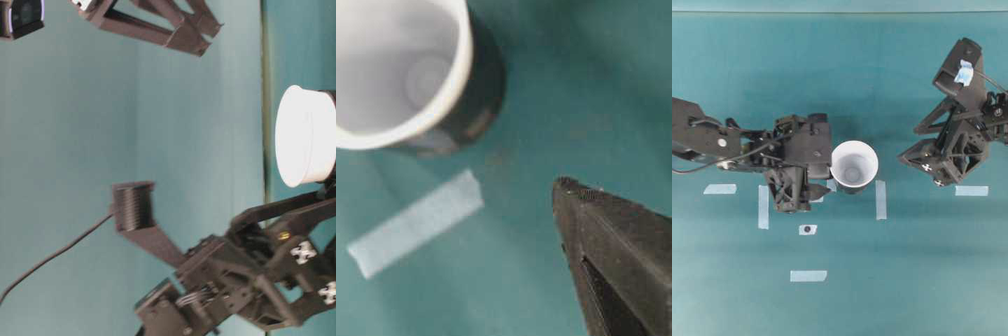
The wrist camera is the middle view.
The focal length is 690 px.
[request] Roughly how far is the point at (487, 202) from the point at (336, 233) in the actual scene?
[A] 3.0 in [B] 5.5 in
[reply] A
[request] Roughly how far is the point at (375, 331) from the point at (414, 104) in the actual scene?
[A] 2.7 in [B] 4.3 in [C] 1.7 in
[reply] B
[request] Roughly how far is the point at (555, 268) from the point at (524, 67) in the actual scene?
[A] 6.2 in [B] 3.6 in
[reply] B
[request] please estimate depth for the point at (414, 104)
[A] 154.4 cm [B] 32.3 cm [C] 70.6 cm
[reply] B
